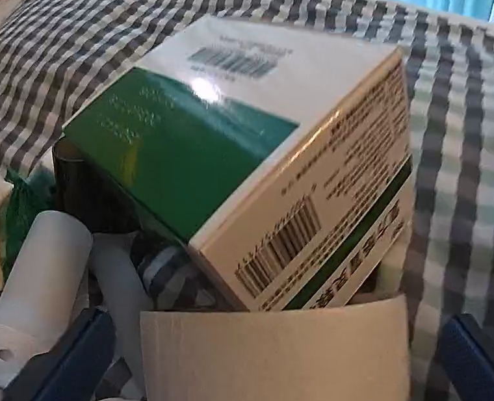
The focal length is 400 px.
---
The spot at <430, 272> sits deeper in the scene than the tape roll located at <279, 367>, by 6 centimetres.
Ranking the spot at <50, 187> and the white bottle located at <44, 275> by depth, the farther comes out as the spot at <50, 187>.
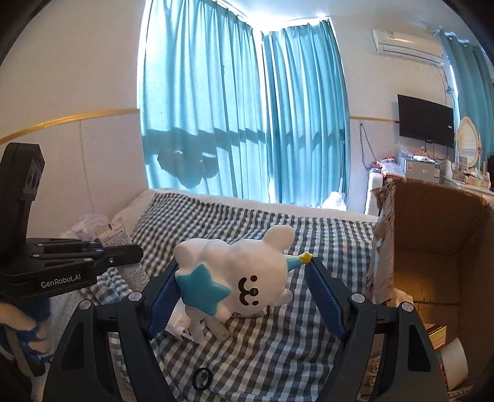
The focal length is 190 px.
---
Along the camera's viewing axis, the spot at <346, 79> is 146 centimetres out.
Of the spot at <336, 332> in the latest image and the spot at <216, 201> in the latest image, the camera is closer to the spot at <336, 332> in the latest image.
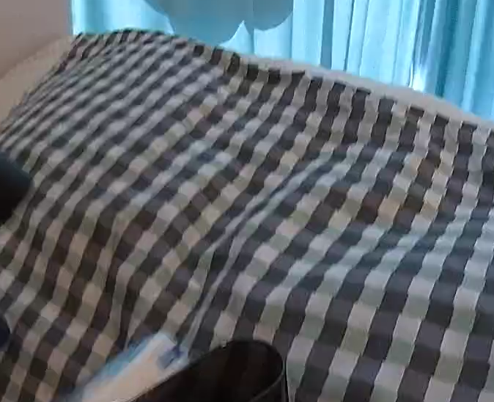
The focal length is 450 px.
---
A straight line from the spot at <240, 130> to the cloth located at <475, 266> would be 17 centimetres long.
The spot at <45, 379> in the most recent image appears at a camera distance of 20 centimetres.
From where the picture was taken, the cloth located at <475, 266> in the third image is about 18 centimetres away.
